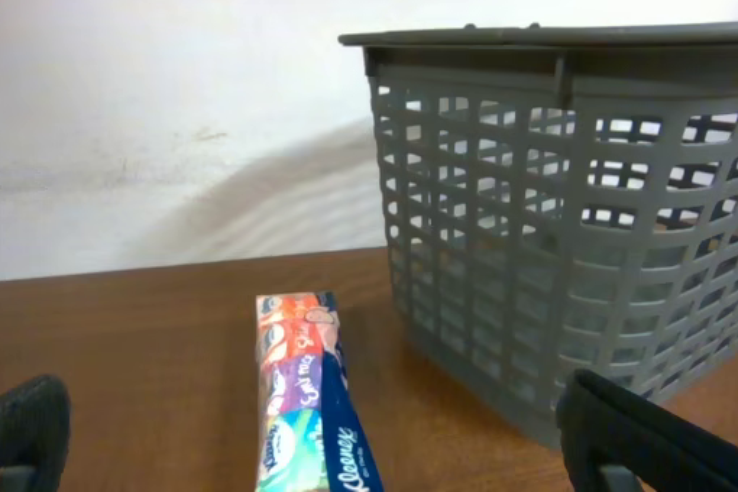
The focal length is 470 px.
> For the part of the basket located at (585, 158) to be deleted by the crop, which half of the frame should be trimmed off, right or left?
right
> Which vertical edge of the picture, right or left, is furthest from the basket located at (585, 158)?
left
